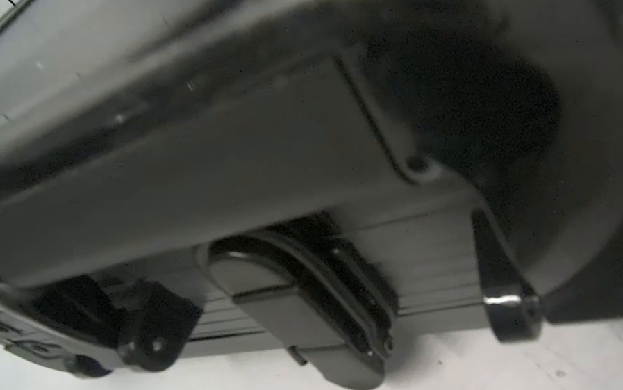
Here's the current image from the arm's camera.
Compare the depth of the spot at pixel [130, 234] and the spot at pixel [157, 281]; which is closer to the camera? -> The spot at pixel [130, 234].
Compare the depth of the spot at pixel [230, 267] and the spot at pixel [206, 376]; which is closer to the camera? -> The spot at pixel [230, 267].
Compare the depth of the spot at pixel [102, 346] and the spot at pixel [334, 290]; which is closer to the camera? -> The spot at pixel [334, 290].
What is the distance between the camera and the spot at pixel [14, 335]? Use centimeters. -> 17.6 cm.
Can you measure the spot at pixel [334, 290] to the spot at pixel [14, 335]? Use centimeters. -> 13.5 cm.
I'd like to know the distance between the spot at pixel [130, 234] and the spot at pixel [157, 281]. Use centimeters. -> 4.4 cm.
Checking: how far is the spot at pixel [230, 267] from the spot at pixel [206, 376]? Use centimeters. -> 9.7 cm.
